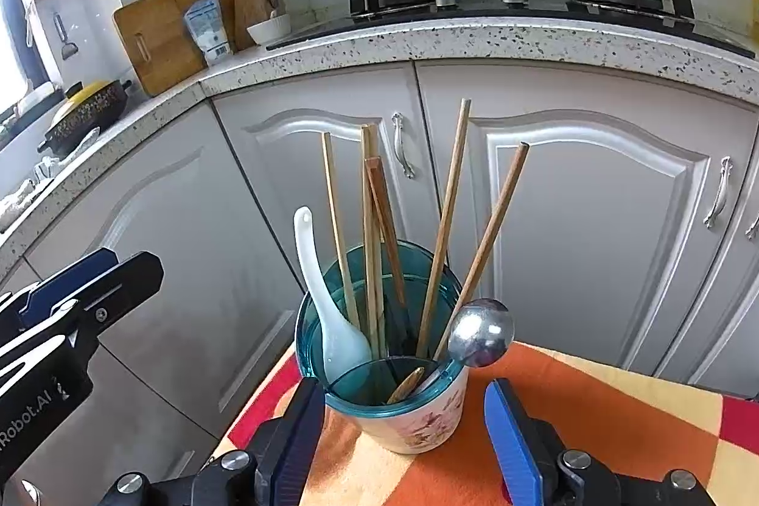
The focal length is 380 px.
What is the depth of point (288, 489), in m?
0.07
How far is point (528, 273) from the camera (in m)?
0.60
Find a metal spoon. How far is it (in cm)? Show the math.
Pixel: (482, 326)
Edges: (471, 367), (493, 299)
Apparent size = √((493 - 471)² + (367 - 299)²) = 71 px
Physical size ≈ 4.2 cm
Depth = focal length · physical size / apparent size = 380 · 4.2 / 71 = 22.5 cm
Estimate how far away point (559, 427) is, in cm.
28.8
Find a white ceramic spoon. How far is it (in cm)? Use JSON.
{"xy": [328, 311], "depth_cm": 25.6}
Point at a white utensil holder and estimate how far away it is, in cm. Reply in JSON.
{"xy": [426, 424], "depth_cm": 24.1}
